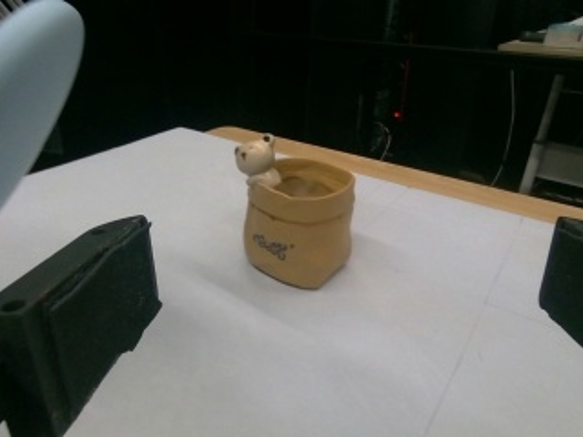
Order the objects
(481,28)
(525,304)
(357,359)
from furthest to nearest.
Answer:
(481,28) → (525,304) → (357,359)

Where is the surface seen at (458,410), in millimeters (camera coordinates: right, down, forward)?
(88, 102, 204)

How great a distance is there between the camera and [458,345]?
24.2 cm

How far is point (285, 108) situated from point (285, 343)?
135.8 centimetres

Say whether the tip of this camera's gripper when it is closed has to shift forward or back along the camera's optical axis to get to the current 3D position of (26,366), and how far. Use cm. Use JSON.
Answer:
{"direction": "back", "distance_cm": 5.9}

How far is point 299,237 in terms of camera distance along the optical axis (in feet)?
0.885

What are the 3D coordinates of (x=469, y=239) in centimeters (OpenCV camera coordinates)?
(16.0, 1.9, 34.6)

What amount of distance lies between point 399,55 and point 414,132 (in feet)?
2.472

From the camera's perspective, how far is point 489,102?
1.511 m

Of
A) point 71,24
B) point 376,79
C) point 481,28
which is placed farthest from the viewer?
point 376,79

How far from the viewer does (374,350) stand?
241mm

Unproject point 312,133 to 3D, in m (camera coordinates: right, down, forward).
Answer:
(0.083, -0.328, 1.530)

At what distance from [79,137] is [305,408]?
1.265 metres

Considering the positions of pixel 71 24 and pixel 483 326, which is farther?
pixel 483 326

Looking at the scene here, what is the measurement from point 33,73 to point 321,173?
216 mm

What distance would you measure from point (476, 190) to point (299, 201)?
0.309 meters

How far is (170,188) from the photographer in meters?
0.453

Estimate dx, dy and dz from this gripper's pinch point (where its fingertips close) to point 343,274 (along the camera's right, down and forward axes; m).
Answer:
(0.026, 0.037, 0.197)

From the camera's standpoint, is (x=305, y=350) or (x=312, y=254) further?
(x=312, y=254)

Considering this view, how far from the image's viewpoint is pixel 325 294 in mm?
289

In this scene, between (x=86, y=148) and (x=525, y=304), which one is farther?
(x=86, y=148)

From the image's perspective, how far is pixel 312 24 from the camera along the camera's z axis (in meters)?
1.357

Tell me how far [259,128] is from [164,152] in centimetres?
109.2

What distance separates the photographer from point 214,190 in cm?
44.8

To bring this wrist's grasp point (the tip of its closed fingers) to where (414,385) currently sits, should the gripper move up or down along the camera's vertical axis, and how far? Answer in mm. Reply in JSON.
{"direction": "down", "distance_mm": 88}

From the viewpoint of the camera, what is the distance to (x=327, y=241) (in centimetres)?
27.5

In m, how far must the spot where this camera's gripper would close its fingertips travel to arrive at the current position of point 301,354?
0.150
